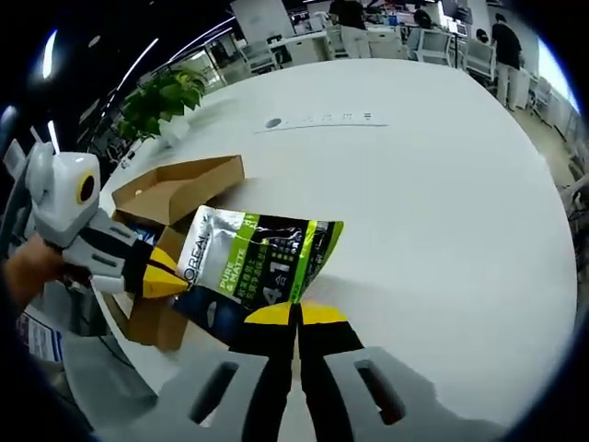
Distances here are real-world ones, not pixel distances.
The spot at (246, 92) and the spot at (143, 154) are 67.3 cm apart.
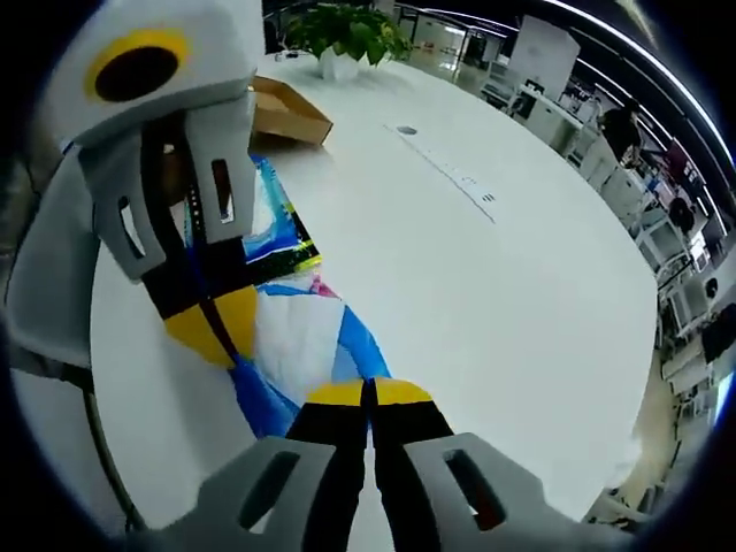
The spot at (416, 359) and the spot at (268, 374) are 12.4 cm apart.
